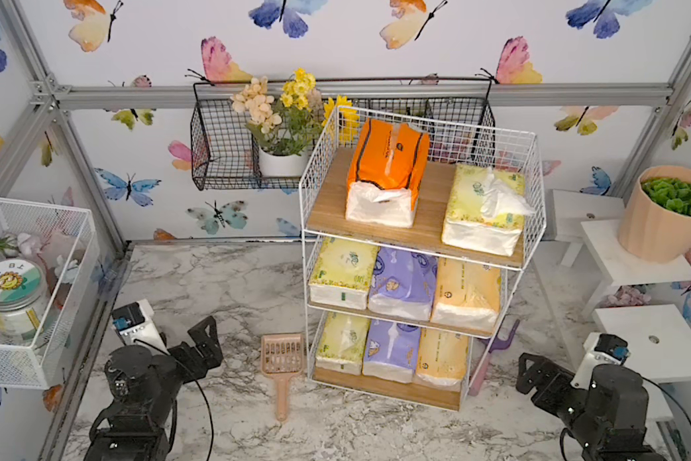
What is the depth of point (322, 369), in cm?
99.8
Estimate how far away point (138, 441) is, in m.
0.595
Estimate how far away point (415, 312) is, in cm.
76.2
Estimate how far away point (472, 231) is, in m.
0.622
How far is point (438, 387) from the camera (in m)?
0.954
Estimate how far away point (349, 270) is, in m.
0.782
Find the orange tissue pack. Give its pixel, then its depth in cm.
(387, 171), 64.8 cm
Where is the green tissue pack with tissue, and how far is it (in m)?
(486, 207), 0.630 m
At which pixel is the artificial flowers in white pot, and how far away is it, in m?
(285, 135), 0.942 m
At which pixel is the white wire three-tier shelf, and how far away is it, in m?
(420, 236), 0.676 m
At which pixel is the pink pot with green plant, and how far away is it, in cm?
(667, 211), 79.0 cm
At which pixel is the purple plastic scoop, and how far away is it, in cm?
(495, 343), 105.4 cm
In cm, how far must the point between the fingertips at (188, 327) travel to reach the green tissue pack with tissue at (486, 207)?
48.9
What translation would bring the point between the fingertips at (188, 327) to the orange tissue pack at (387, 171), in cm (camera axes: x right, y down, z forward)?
30.3, -21.3, -15.8
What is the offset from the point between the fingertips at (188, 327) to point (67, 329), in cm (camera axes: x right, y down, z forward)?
-14.7, -0.4, -9.2
